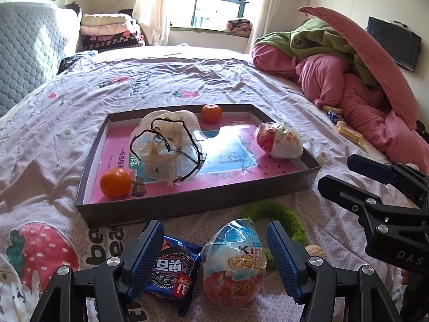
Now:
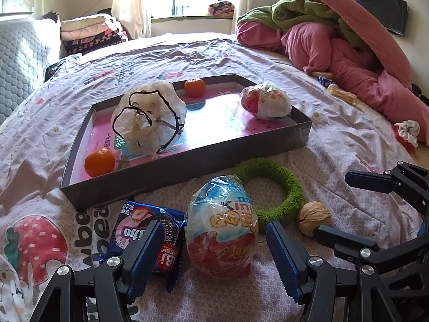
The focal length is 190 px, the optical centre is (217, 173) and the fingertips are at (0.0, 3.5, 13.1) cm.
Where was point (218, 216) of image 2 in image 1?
[236, 259]
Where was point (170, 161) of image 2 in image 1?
[187, 195]
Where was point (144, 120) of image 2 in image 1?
[163, 145]
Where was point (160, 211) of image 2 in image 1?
[178, 244]
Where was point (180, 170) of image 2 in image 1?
[195, 203]
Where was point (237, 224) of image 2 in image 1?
[250, 266]
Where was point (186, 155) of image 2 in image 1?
[203, 191]
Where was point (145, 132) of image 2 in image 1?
[163, 159]
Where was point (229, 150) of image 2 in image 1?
[243, 190]
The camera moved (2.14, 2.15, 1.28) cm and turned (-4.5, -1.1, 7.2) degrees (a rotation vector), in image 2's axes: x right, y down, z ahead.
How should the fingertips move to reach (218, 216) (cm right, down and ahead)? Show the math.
In image 1: (236, 259)
Lens distortion: small
Without the rotation = (236, 259) rotated by (4.5, 1.1, -7.2) degrees = (248, 239)
Parallax in x = 248 - 218 = 30 px
Pixels from centre = 248 - 217 = 31 px
Depth = (focal length * move right - pixels from centre * move ahead) / parallax = (190 * 2.14 - 31 * 1.28) / 30 = (406.6 - 39.68) / 30 = 366.92 / 30 = 12.2 cm
Right of the camera = (x - centre x) * depth / focal length = (218 - 217) * 12.2 / 190 = 0.1 cm
Down from the camera = (y - centre y) * depth / focal length = (216 - 173) * 12.2 / 190 = 2.8 cm
From the fingertips = (right, down, depth) - fingertips = (0.1, 2.8, 12.2) - (0.0, 3.5, 13.1) = (0.1, -0.7, -0.9) cm
Would closing now pinch that exact spot? yes
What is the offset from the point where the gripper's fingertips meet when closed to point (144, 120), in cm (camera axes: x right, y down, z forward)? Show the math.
In image 1: (163, 145)
Lens distortion: too large to triangulate
Depth ~ 20.5 cm
Right of the camera ~ -8.5 cm
Down from the camera ~ -6.3 cm
From the fingertips = (right, down, depth) - fingertips = (-8.5, -6.3, 20.5) - (0.0, 3.5, 13.1) = (-8.5, -9.8, 7.4) cm
Would closing now pinch that exact spot? no
